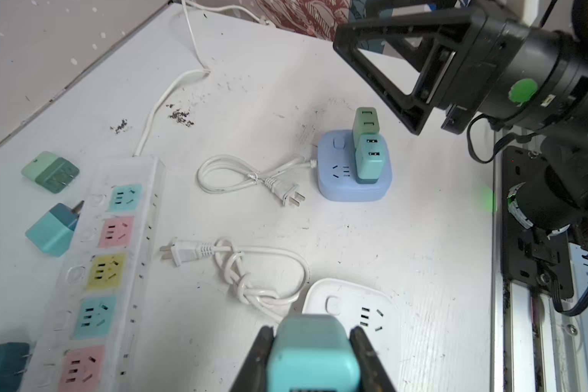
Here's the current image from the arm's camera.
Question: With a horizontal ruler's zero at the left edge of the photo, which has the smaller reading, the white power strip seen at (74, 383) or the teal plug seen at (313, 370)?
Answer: The white power strip.

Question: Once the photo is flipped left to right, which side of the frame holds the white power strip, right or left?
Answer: Right.

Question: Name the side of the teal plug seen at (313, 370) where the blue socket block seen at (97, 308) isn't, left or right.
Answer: Right.

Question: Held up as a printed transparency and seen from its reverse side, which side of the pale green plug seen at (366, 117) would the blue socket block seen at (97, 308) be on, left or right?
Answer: Right.

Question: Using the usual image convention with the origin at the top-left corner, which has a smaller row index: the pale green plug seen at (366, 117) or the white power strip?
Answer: The pale green plug.

